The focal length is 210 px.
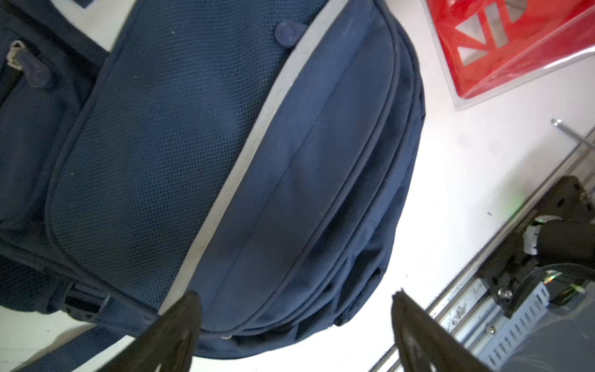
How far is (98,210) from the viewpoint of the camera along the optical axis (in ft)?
0.418

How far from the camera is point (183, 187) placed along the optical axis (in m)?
0.128

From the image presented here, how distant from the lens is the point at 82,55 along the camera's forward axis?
13.5 cm

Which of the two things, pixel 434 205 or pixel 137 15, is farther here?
pixel 434 205

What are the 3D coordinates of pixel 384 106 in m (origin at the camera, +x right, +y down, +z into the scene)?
(0.051, -0.043, 0.120)

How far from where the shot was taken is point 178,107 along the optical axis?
12.7 cm

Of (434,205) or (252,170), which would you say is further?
(434,205)

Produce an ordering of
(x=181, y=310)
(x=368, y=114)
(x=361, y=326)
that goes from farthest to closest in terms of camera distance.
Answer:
(x=361, y=326) → (x=368, y=114) → (x=181, y=310)

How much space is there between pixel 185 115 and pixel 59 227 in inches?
4.04

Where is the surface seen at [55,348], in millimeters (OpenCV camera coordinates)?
(-229, 144, 196)

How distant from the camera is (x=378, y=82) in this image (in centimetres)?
12.0

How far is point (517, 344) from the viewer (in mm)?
279

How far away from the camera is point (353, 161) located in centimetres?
11.8

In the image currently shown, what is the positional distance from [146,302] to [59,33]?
0.170 m

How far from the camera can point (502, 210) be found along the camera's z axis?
28.1 cm

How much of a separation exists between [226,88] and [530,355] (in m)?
0.480

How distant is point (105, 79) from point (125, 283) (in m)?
0.121

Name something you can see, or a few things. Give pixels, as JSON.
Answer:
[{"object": "clear sleeve", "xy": [515, 42]}]
